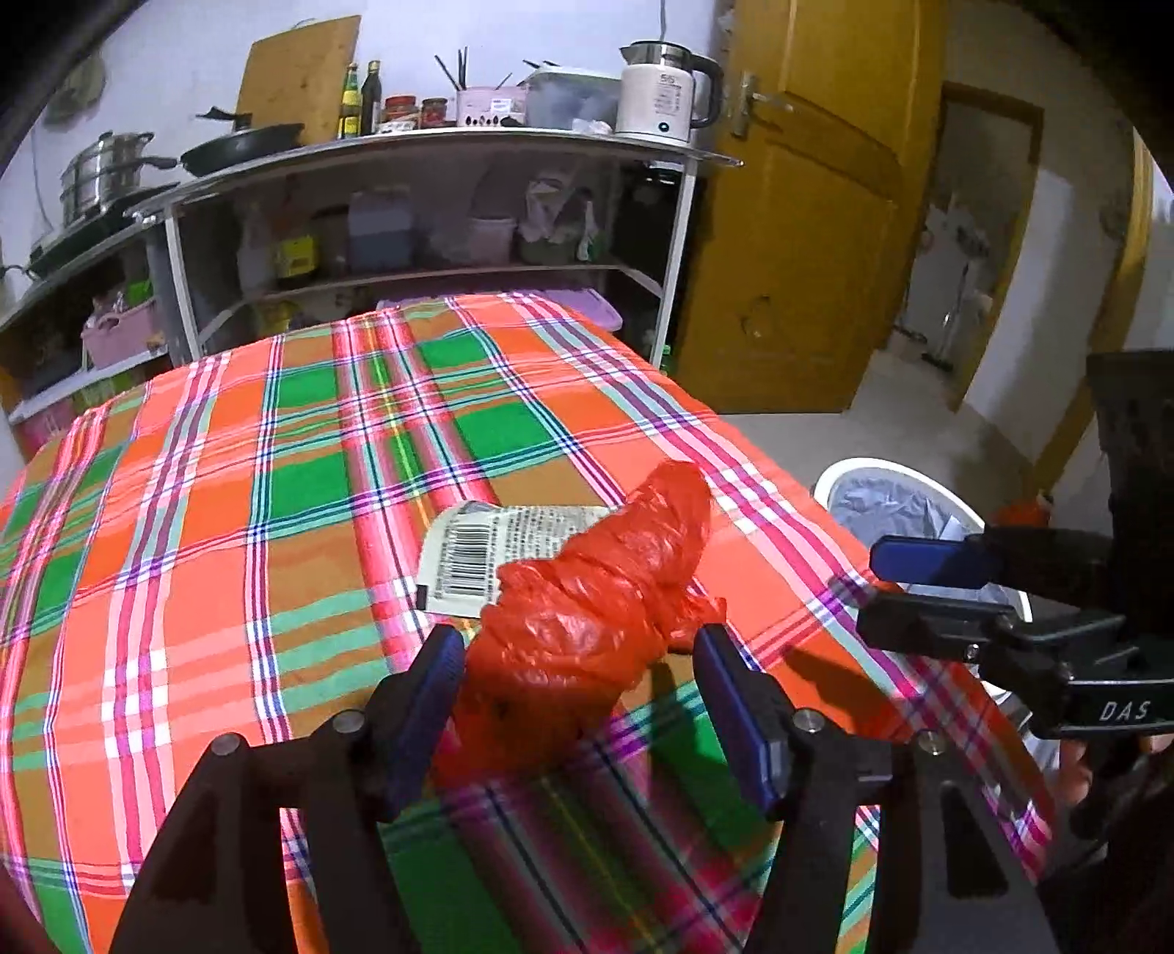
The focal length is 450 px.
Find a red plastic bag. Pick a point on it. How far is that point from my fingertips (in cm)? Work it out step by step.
Where the fingertips would meet: at (581, 630), depth ≈ 13.1 cm
Red plastic bag: at (572, 630), depth ≈ 10.9 cm
Ahead = object depth − fingertip depth = 10.9 − 13.1 = -2.2 cm
Right of the fingertips ≈ -0.2 cm
Down from the fingertips ≈ -0.6 cm
Straight-line distance = √(ahead² + right² + down²) = √((-2.2)² + (-0.2)² + (-0.6)²) = 2.3 cm
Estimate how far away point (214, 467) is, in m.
0.191
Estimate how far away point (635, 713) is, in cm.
13.7
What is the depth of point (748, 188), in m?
0.809
